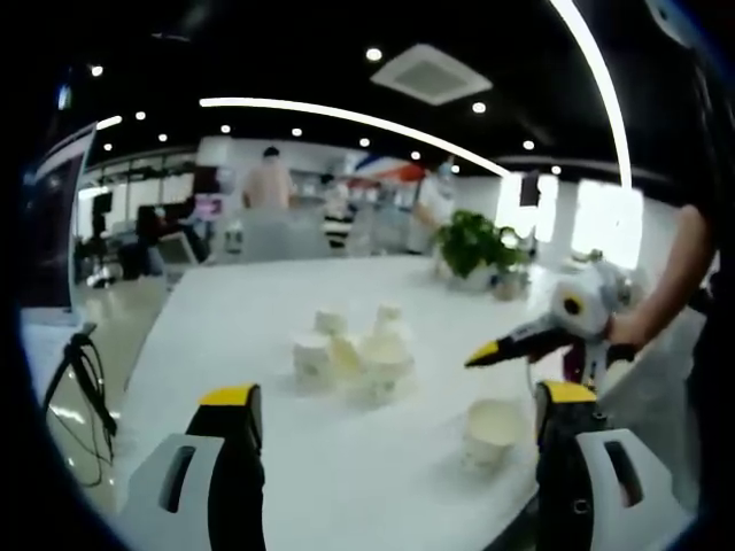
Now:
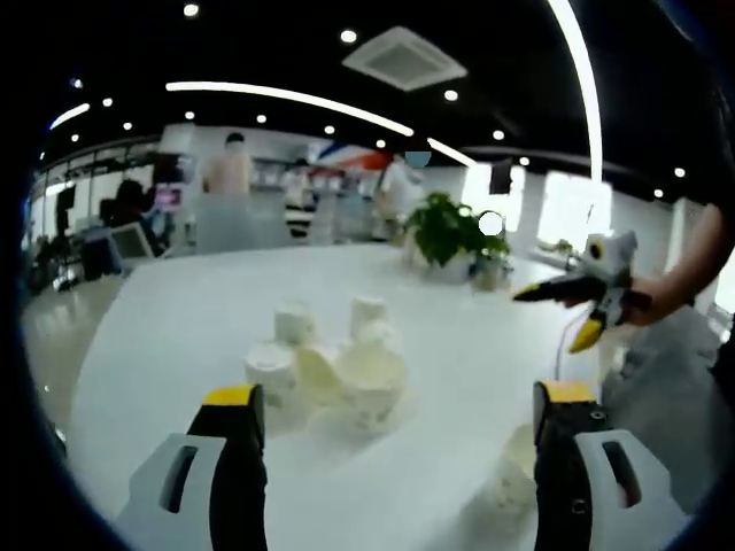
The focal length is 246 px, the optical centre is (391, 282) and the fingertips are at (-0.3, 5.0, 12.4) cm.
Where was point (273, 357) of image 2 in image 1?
[313, 341]
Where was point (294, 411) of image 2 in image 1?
[325, 380]
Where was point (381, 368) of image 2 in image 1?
[393, 353]
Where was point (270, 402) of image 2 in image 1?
[309, 371]
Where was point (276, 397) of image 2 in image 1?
[313, 368]
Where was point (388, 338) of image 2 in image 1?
[403, 332]
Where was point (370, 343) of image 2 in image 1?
[388, 336]
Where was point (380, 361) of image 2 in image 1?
[393, 348]
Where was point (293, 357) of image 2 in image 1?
[328, 342]
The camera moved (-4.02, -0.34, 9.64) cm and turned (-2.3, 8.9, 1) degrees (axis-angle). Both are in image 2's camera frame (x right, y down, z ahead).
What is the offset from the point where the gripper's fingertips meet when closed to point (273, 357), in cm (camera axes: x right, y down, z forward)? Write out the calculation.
In image 1: (313, 341)
Lens distortion: too large to triangulate
Depth: about 20.8 cm
Right of the camera: about -11.3 cm
Down from the camera: about 7.2 cm
Offset = (right, down, depth) - fingertips = (-11.3, 7.2, 20.8) - (-0.3, 5.0, 12.4) = (-11.0, 2.2, 8.4) cm
Between the fingers? no
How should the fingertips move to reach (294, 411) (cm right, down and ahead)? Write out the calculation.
In image 1: (325, 380)
Lens distortion: too large to triangulate
Depth: about 21.3 cm
Right of the camera: about -10.0 cm
Down from the camera: about 13.3 cm
Offset = (right, down, depth) - fingertips = (-10.0, 13.3, 21.3) - (-0.3, 5.0, 12.4) = (-9.7, 8.3, 8.9) cm
Between the fingers? no
